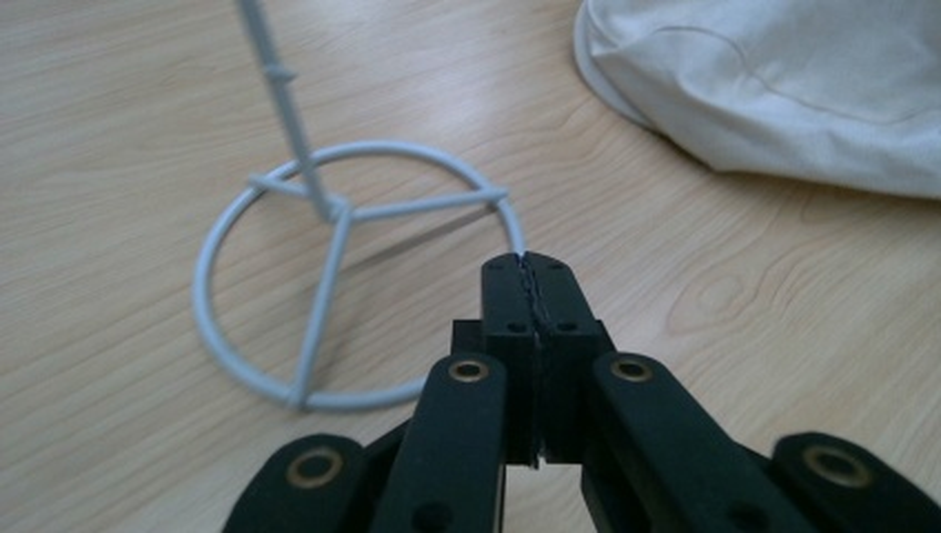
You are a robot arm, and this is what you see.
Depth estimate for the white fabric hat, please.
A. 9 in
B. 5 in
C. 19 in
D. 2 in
A
